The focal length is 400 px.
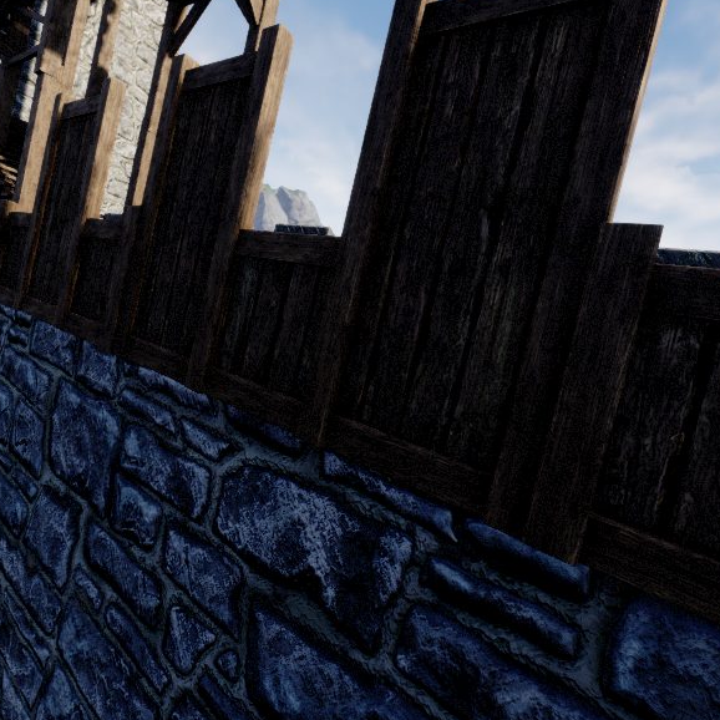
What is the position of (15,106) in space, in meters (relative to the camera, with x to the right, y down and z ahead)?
(-10.28, -7.58, 11.59)

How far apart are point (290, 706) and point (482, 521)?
55.2 inches

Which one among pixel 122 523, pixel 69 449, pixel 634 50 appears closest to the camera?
pixel 634 50

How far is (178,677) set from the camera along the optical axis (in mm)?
2454

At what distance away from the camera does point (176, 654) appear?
97.6 inches

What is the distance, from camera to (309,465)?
2.04 meters

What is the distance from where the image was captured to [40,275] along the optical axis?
389 centimetres

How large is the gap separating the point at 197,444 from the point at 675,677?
2385 mm

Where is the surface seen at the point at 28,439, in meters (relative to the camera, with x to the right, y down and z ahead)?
(-3.18, 0.75, 3.85)

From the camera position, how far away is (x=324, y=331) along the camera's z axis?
1.93 metres

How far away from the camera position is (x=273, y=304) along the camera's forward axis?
7.15ft

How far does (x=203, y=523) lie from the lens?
7.97 ft

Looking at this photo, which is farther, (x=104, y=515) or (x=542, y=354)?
(x=104, y=515)

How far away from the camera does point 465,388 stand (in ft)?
5.22

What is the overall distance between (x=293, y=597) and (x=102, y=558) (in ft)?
6.07

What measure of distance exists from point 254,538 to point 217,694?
0.90 metres

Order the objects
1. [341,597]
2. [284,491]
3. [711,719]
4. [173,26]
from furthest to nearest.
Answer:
[173,26]
[284,491]
[341,597]
[711,719]

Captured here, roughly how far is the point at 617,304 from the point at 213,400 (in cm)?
214

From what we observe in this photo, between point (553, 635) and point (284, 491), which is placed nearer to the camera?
point (553, 635)

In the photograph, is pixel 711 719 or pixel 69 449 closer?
pixel 711 719

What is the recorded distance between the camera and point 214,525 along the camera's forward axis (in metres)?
2.38

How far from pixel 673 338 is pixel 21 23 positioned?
12.4 metres

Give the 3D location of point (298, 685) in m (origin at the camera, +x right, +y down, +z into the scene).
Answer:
(-0.30, 1.57, 1.99)
